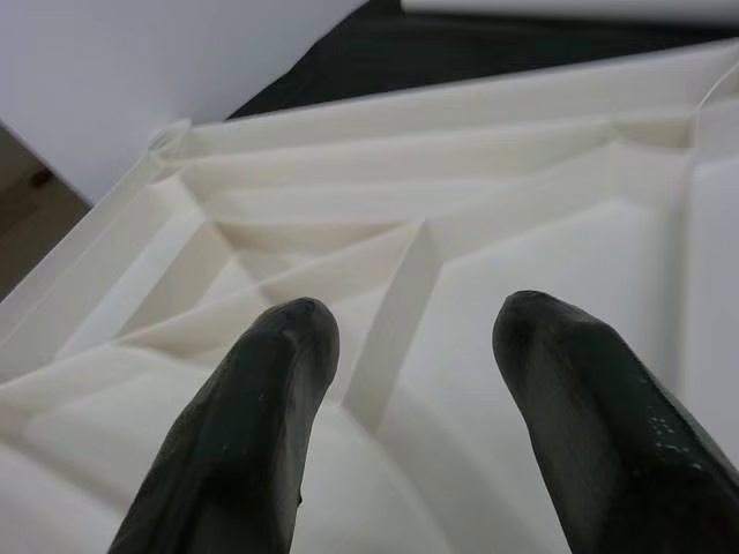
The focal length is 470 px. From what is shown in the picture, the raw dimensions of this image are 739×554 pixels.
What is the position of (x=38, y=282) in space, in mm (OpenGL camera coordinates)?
(-240, -4, -337)

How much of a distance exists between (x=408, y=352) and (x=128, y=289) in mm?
214

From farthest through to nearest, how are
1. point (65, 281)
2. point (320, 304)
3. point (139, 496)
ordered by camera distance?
point (65, 281), point (320, 304), point (139, 496)

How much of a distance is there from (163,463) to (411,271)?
16.6cm

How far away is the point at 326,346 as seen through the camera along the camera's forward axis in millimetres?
90

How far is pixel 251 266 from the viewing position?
29.8 cm

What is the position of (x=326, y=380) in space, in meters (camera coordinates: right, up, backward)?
(-0.009, -0.020, -0.092)

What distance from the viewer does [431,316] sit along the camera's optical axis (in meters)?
0.20

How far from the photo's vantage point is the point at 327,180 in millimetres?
315

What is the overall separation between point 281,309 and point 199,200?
302mm

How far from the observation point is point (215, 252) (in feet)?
1.02

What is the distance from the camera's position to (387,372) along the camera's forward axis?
0.616 ft

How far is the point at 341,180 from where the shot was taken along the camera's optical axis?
1.013 feet

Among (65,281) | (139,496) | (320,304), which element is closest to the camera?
(139,496)

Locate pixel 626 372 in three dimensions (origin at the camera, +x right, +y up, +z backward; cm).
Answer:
(3.5, -1.3, -6.5)

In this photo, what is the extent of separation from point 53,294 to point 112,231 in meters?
0.06

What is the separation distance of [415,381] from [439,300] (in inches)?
1.63

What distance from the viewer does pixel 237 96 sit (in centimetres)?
52.7

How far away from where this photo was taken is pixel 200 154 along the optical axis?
15.56 inches

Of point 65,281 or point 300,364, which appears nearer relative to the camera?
point 300,364

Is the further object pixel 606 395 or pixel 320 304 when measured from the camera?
pixel 320 304

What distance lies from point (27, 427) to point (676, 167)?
0.35m

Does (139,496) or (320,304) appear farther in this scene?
(320,304)
